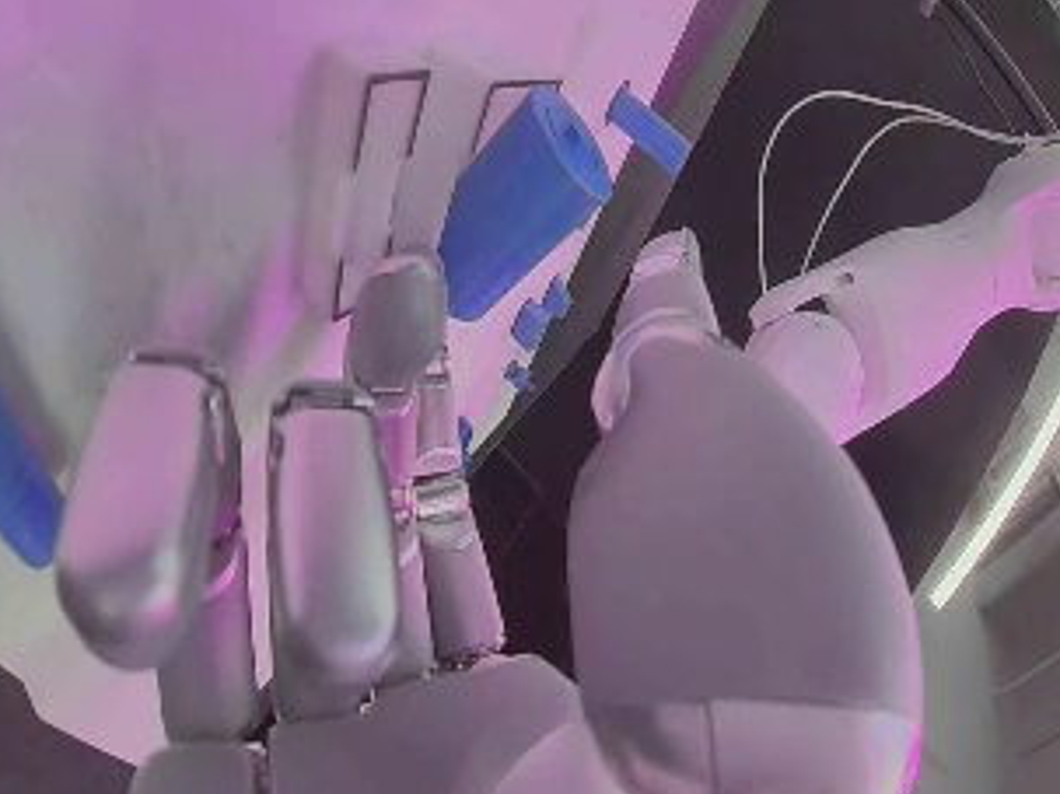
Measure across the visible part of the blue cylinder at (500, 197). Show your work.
Physical span ~ 3.1 cm
Edge pixels: (469, 166), (553, 250)
Apparent span = sqrt((553 - 469)**2 + (250 - 166)**2) = 119 px
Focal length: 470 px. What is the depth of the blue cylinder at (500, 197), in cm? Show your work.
Depth = focal length * physical span / apparent span = 470 * 3.1 / 119 = 12.2 cm
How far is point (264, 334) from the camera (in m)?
0.12
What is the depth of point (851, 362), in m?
0.29
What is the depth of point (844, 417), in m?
0.28
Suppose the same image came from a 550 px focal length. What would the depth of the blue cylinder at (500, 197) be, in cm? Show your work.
Depth = focal length * physical span / apparent span = 550 * 3.1 / 119 = 14.3 cm
